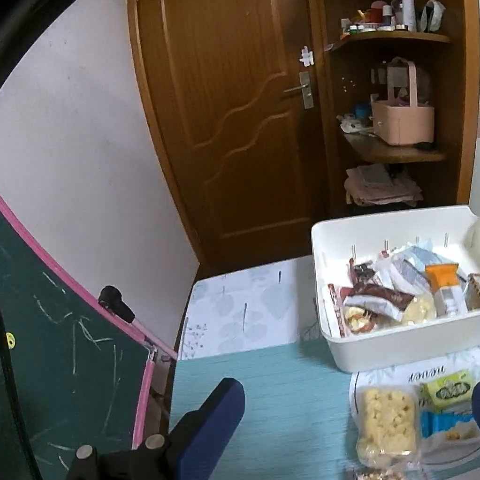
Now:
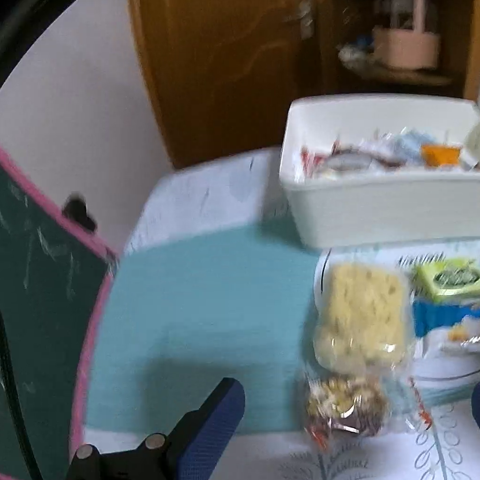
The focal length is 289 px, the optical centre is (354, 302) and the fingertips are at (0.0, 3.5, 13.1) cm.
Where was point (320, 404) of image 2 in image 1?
out of view
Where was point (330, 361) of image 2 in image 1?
[369, 462]
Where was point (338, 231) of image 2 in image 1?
[364, 360]
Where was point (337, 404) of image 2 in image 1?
out of view
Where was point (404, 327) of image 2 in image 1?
[415, 436]
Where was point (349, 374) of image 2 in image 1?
[382, 469]
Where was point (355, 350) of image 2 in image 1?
[384, 454]
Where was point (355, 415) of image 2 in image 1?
out of view
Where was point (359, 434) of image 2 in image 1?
out of view
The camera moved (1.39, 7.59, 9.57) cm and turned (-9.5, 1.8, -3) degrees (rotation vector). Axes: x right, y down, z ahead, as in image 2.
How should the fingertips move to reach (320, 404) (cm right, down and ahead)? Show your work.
In image 1: out of view, so can't triangulate
Depth ~ 16.0 cm
Right of the camera ~ -2.0 cm
Down from the camera ~ 6.0 cm
Offset = (right, down, depth) - fingertips = (-2.0, 6.0, 16.0) - (0.0, 3.5, 13.1) = (-2.0, 2.5, 2.9) cm
Between the fingers? no
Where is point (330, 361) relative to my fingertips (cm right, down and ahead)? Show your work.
In image 1: (369, 462)
Lens distortion: too large to triangulate
Depth ~ 17.7 cm
Right of the camera = (x - centre x) * depth / focal length = (330 - 354) * 17.7 / 289 = -1.5 cm
Down from the camera = (y - centre y) * depth / focal length = (361 - 302) * 17.7 / 289 = 3.6 cm
Offset = (right, down, depth) - fingertips = (-1.5, 3.6, 17.7) - (0.0, 3.5, 13.1) = (-1.5, 0.1, 4.6) cm
Between the fingers? no
